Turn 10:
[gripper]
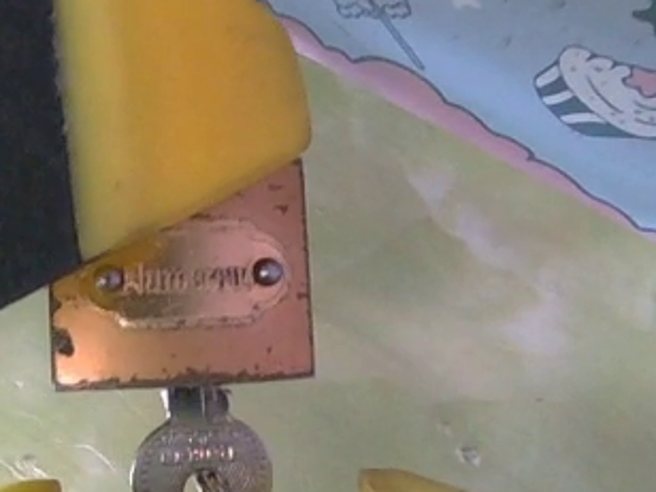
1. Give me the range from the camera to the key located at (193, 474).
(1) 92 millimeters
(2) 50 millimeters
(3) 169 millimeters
(1)
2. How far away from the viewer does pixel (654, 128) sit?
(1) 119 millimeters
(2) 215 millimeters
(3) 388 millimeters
(1)
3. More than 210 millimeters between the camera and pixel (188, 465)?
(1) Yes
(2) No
(2)
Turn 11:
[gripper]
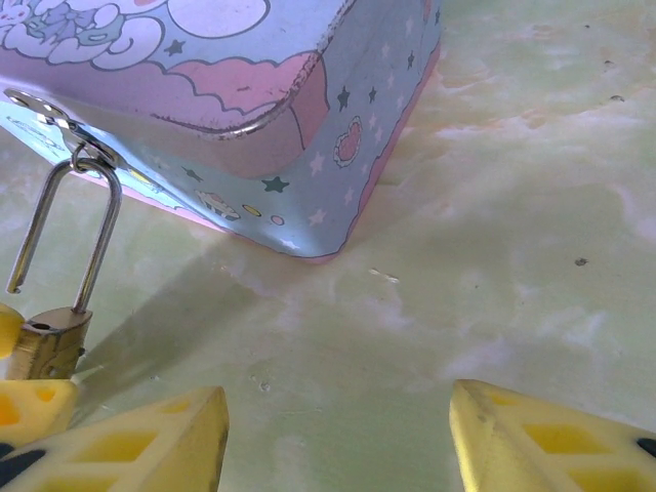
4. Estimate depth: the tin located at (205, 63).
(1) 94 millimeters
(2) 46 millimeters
(1)
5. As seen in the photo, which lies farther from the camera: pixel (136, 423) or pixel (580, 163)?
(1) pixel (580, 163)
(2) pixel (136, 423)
(1)
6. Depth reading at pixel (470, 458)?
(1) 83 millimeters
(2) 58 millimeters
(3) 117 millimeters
(1)
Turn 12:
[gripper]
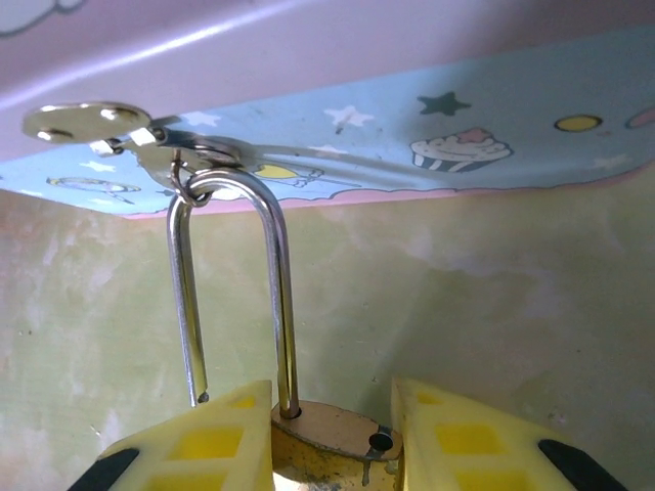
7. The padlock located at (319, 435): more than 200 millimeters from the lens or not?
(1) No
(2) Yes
(1)
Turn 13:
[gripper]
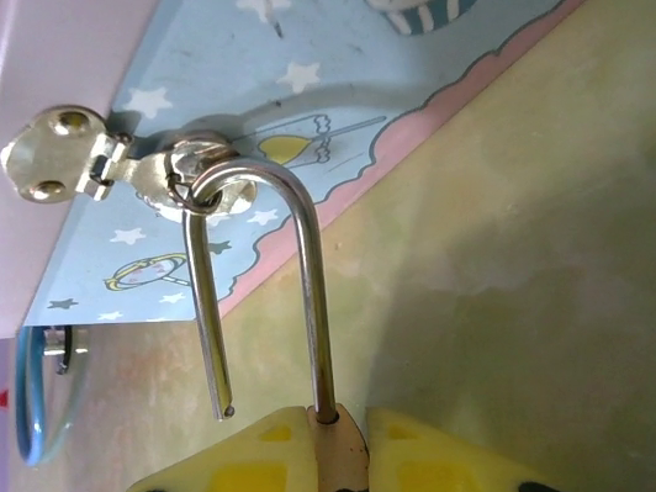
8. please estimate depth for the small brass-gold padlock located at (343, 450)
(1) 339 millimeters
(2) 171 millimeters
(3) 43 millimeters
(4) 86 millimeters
(4)
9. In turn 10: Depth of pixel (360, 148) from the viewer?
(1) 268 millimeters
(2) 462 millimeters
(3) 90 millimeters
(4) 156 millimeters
(4)
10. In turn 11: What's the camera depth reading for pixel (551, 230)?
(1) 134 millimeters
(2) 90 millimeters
(1)
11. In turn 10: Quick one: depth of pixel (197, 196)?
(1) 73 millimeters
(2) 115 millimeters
(1)
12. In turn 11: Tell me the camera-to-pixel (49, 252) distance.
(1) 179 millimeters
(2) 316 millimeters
(1)
